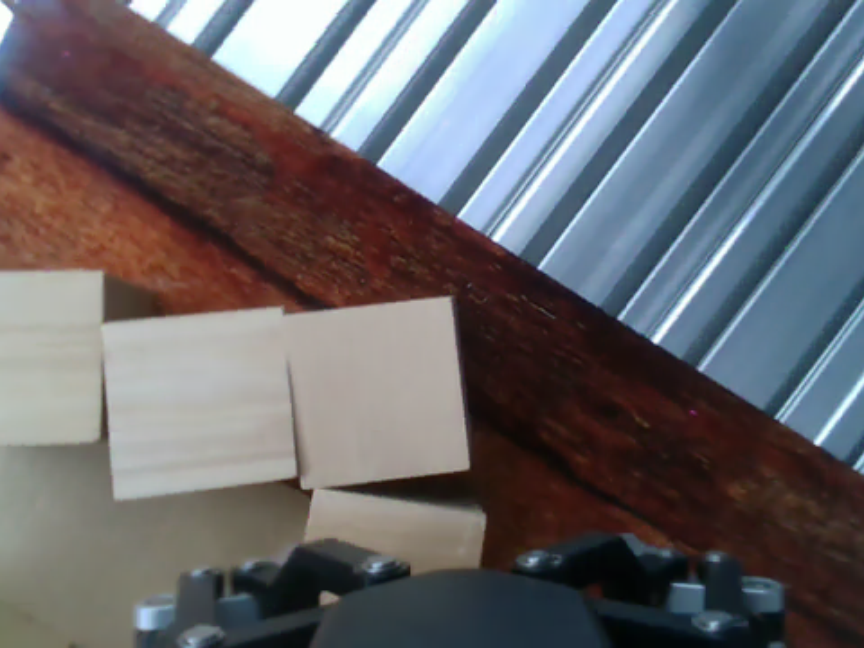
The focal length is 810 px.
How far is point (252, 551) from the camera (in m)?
0.330
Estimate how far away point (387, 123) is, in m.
0.336
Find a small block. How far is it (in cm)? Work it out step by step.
Position in the image: (193, 366)
Edge pixels: (108, 411), (289, 395)
Size in pixels = √((289 − 108)² + (411 − 395)²) = 182 px
True size ≈ 5.9 cm
Distance from the camera = focal length × true size ÷ size in pixels = 810 × 5.9 ÷ 182 = 26.3 cm
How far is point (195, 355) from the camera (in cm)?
27.5
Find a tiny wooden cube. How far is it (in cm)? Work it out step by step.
Position in the image: (6, 378)
Edge pixels: (32, 272), (32, 443)
Size in pixels = 443 − 272 = 171 px
True size ≈ 5.7 cm
Distance from the camera = focal length × true size ÷ size in pixels = 810 × 5.7 ÷ 171 = 27.0 cm
